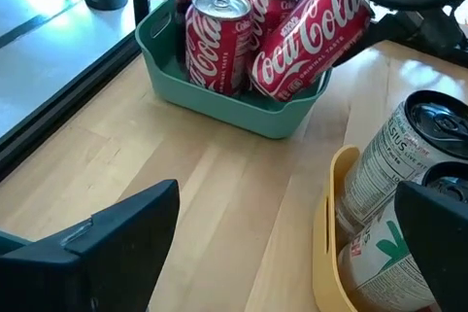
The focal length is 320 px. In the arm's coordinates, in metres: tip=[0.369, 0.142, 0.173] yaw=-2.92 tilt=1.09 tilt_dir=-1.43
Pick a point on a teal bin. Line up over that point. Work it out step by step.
Teal bin: pixel (225, 108)
Going straight down, the gripper lands: below the image
Offset right in the image ≈ -0.015 m
Offset up in the image ≈ 0.194 m
Image right, in the arm's axes = (cos(yaw), sin(yaw)) = (cos(-2.92), sin(-2.92)) = (-0.976, -0.220)
Image up, in the arm's axes = (-sin(yaw), cos(yaw)) = (0.220, -0.976)
Move = offset right × image right + offset up × image up = -0.015 × (-0.976, -0.220) + 0.194 × (0.220, -0.976) = (0.057, -0.186) m
Goal = tip + move = (0.369, 0.142) + (0.057, -0.186) = (0.426, -0.044) m
Distance to move = √(0.057² + (-0.186)²) = 0.195 m
Lined up to begin with (within 0.02 m)? 0.195 ≥ 0.02, so no
